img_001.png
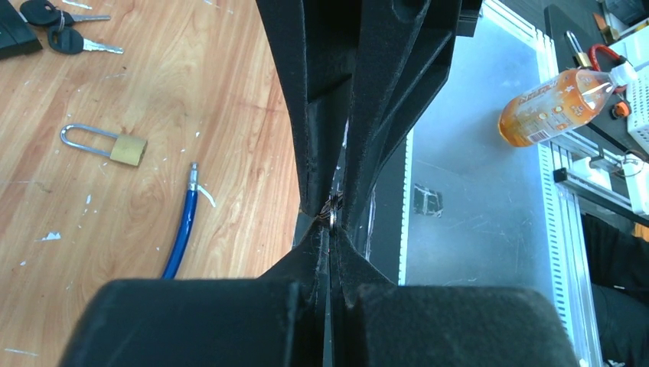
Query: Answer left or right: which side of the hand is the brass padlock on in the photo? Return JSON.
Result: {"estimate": "left"}
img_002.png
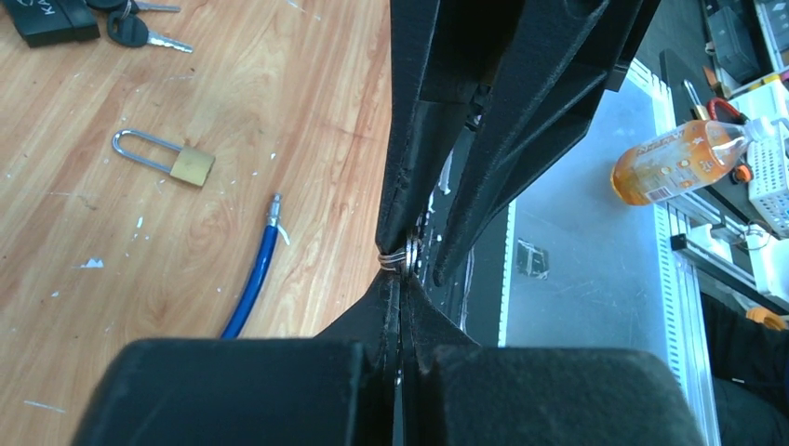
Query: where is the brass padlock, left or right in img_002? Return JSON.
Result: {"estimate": "left"}
